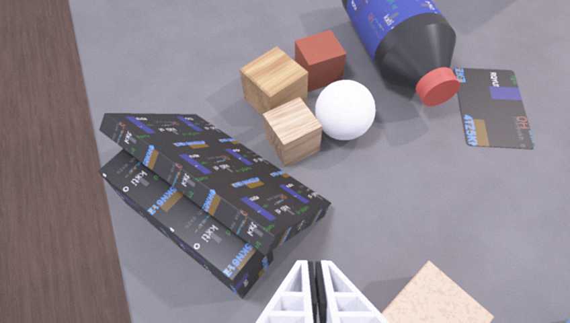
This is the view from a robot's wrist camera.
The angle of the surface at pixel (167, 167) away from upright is 47 degrees.
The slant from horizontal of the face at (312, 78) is 90 degrees.
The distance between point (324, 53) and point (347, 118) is 73 millimeters.
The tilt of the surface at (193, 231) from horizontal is 0 degrees.
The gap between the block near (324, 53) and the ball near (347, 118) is 24 millimeters.
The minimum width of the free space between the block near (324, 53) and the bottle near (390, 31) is 23 millimeters.
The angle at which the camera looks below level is 59 degrees.
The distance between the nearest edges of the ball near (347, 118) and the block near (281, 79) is 17 millimeters.
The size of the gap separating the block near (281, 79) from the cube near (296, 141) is 8 millimeters.
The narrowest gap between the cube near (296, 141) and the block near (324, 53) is 34 millimeters.
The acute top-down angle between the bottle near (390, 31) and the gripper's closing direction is 74 degrees.
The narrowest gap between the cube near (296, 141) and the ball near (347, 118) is 4 millimeters.
